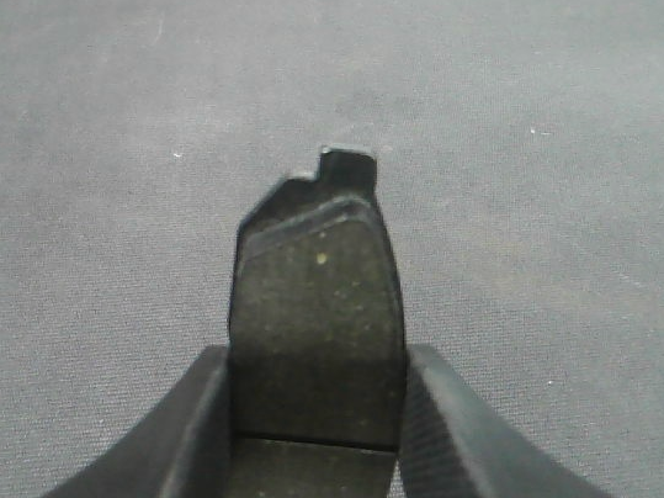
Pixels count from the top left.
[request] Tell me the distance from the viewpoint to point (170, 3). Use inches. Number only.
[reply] 23.0
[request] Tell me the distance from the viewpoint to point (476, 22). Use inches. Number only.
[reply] 23.3
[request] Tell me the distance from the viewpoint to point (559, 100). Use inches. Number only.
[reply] 20.2
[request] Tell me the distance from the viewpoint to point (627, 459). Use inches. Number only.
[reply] 12.3
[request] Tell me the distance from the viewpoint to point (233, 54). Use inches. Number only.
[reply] 20.9
